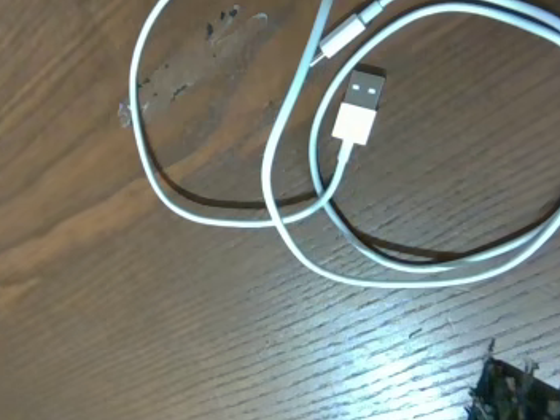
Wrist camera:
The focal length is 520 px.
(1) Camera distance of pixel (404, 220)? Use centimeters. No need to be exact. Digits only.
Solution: 21
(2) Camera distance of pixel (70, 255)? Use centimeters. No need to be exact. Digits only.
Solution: 26
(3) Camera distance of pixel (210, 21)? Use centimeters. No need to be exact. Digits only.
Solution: 21
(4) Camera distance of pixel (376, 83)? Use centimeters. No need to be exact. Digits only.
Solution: 20
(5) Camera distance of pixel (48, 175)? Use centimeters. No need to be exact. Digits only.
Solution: 25
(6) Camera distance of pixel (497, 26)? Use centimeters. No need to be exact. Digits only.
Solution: 19
